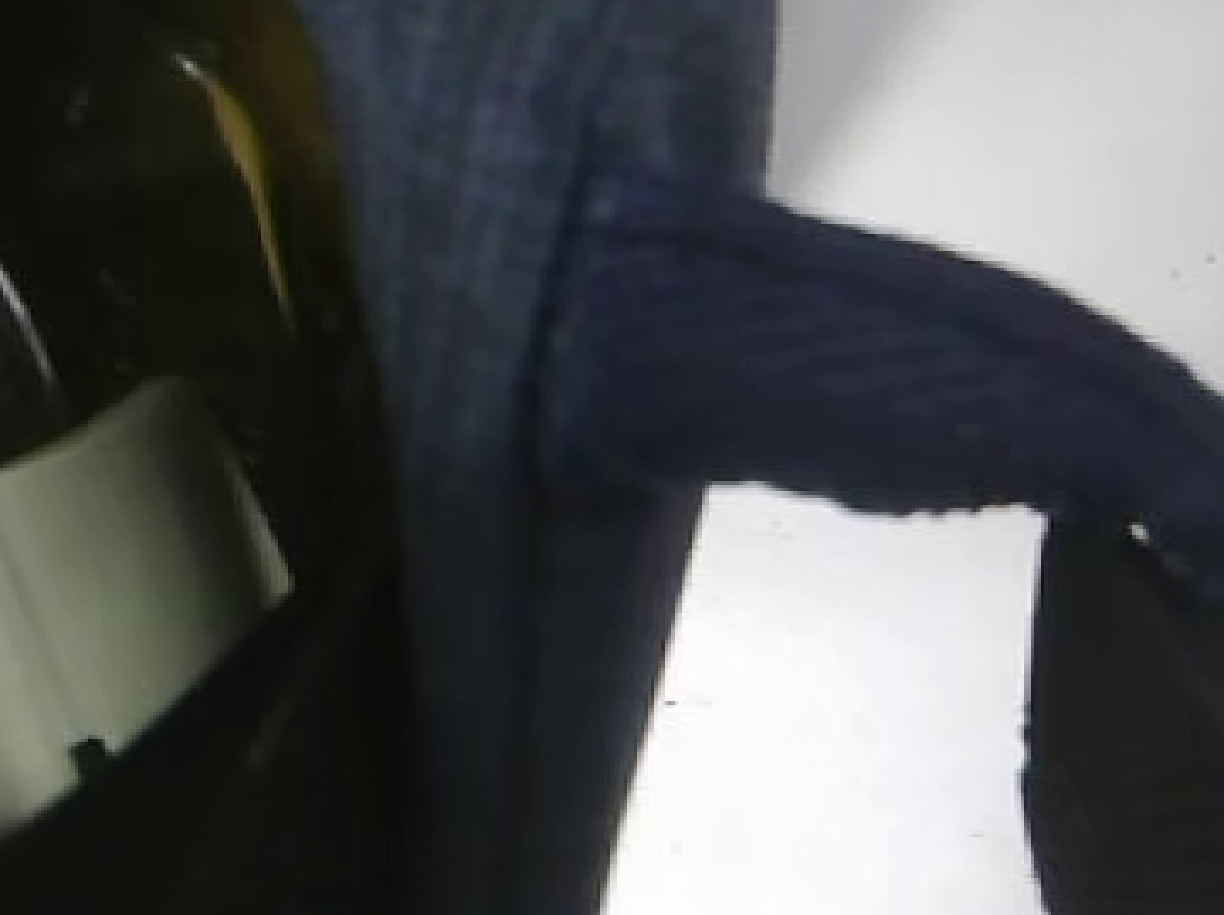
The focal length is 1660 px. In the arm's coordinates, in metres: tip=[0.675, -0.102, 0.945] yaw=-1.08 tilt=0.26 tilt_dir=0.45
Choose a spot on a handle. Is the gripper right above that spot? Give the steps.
Handle: pixel (1012, 384)
Spot straight below the gripper: (703, 293)
Offset right in the picture ≈ 0.016 m
Offset up in the picture ≈ 0.023 m (measured parallel to the ground, though from here the point appears below the landing spot)
Picture right, in the arm's axes = (cos(yaw), sin(yaw)) = (cos(-1.08), sin(-1.08)) = (0.471, -0.882)
Picture up, in the arm's axes = (-sin(yaw), cos(yaw)) = (0.882, 0.471)
Move = offset right * picture right + offset up * picture up = 0.016 * (0.471, -0.882) + 0.023 * (0.882, 0.471) = (0.028, -0.003) m
Target = tip + move = (0.675, -0.102) + (0.028, -0.003) = (0.703, -0.105) m
Length of the move = sqrt(0.028^2 + (-0.003)^2) = 0.028 m
Lined up (within 0.02 m)? 0.028 >= 0.02, so no
